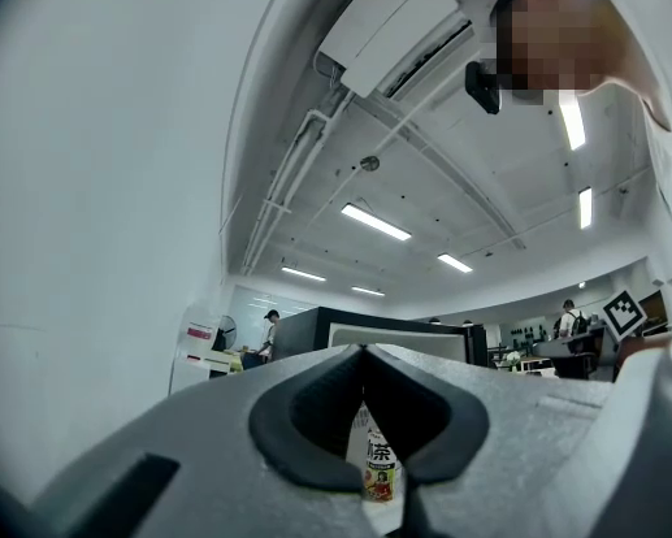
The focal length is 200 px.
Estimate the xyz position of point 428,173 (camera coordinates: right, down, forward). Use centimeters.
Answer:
(142.5, -149.4, 263.8)

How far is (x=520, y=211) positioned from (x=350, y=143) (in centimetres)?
338.7

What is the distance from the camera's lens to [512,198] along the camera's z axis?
2473mm

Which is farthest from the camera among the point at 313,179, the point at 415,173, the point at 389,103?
the point at 313,179

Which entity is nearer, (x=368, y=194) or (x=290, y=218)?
(x=368, y=194)

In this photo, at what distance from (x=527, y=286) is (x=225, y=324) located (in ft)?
22.384

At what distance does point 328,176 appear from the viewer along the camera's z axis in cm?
307.9

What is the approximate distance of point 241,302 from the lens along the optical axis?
499.9 centimetres

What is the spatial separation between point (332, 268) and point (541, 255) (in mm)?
5871

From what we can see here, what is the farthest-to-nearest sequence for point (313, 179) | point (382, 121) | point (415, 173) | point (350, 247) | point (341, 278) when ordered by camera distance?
point (341, 278), point (350, 247), point (313, 179), point (415, 173), point (382, 121)

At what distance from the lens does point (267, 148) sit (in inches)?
93.93

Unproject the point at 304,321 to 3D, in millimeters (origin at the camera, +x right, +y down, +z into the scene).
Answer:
(-55, 93, 344)

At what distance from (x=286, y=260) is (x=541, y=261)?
689.0 cm

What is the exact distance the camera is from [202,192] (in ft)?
3.327

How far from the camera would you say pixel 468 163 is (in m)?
2.161

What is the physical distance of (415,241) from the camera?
4.449 meters

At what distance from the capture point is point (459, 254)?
4.645m

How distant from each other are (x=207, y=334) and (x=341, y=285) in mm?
4947

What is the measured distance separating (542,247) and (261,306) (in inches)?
292.41

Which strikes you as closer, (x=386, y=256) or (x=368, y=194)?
(x=368, y=194)

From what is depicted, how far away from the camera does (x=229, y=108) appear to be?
0.748 meters

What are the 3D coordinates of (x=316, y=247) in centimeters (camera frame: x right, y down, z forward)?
(-54.8, -59.2, 544.4)
